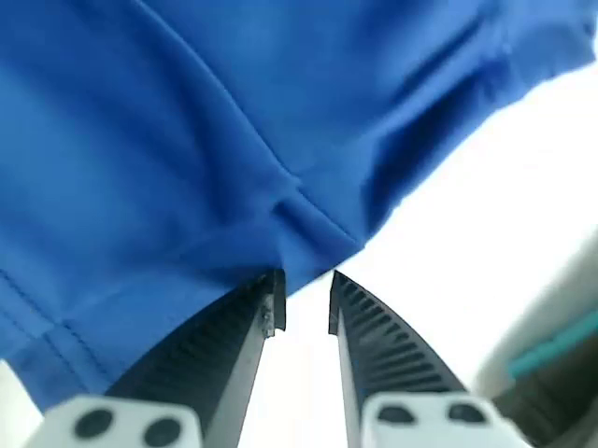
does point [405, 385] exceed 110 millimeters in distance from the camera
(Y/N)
N
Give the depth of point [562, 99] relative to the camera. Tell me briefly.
About 118 millimeters.
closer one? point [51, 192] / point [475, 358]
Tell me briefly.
Point [51, 192], by the look of it.
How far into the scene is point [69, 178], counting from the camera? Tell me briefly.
Maybe 109 millimeters.
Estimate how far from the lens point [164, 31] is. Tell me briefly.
Around 100 millimeters.
